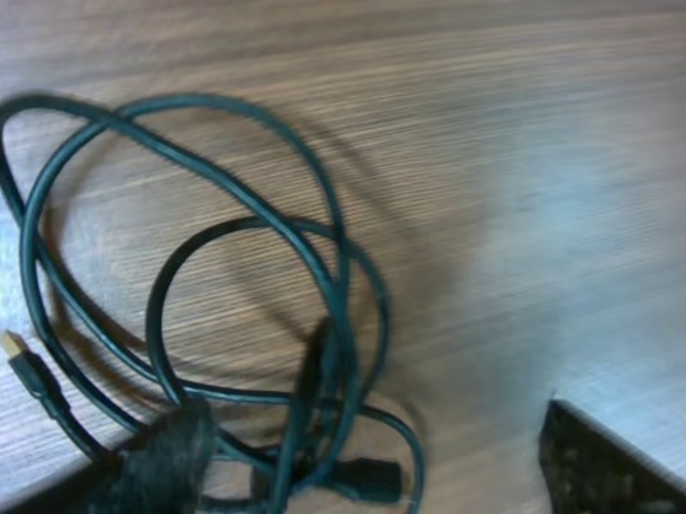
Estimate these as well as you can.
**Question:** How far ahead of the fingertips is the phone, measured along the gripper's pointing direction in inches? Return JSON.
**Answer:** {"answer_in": null}

